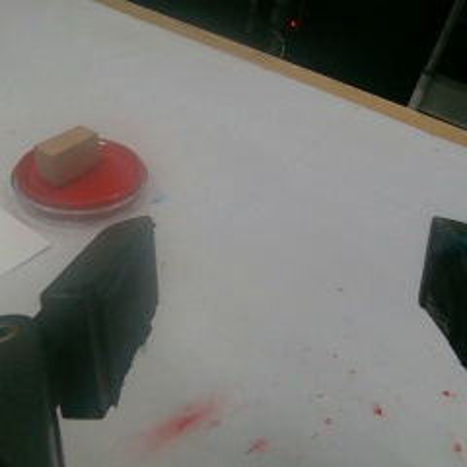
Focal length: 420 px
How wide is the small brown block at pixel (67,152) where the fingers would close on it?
0.025m

